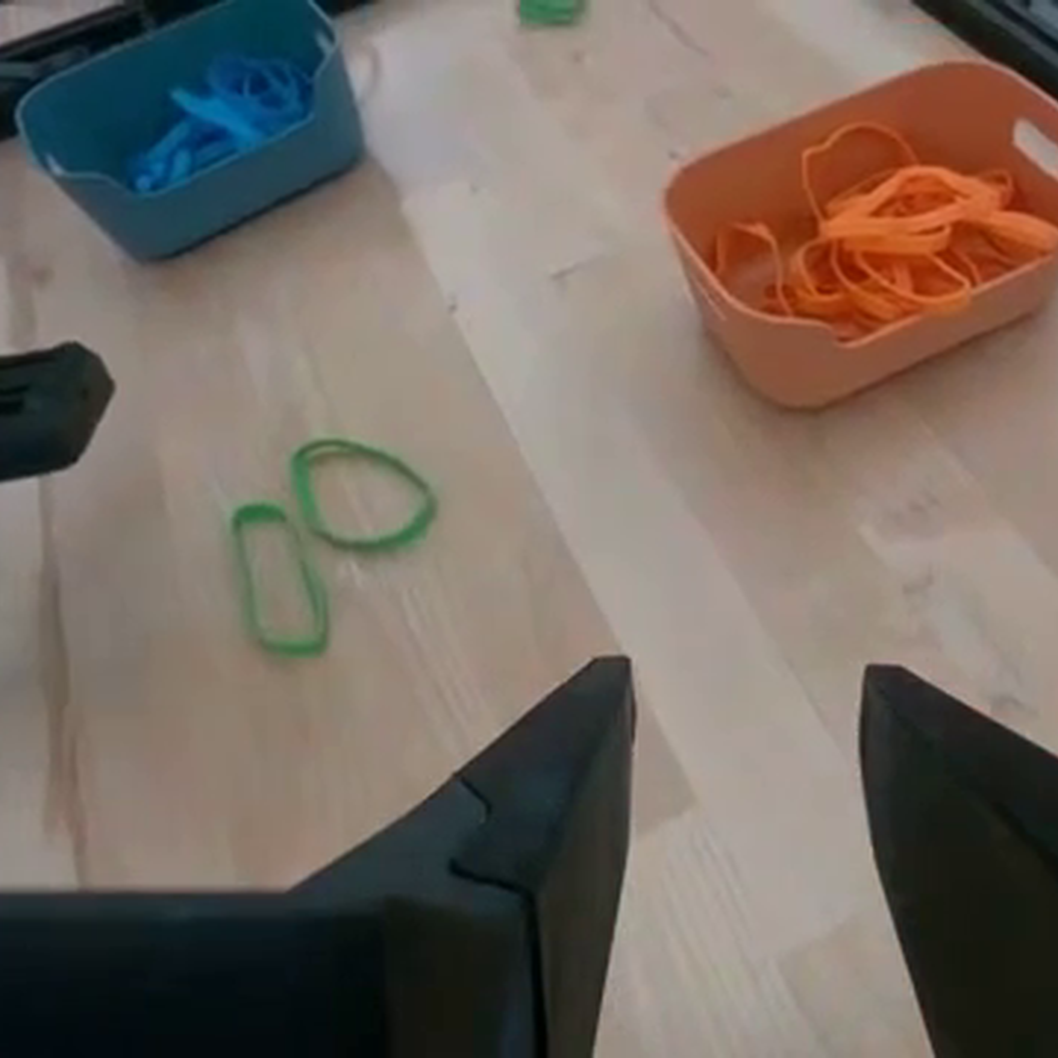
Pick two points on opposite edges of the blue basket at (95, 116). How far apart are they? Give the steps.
Actual size: about 14.0 cm
Edges: (63, 188), (338, 61)
Size in the image = sqrt((338 - 63)^2 + (188 - 61)^2) = 303 px
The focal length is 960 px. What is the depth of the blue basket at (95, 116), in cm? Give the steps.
Depth = focal length * actual size / size in the image = 960 * 14.0 / 303 = 44.4 cm
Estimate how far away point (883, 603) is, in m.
0.32
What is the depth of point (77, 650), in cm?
35.7
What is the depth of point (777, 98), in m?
0.48
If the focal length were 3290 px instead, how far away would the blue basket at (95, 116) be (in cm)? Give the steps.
Depth = focal length * actual size / size in the image = 3290 * 14.0 / 303 = 152.0 cm
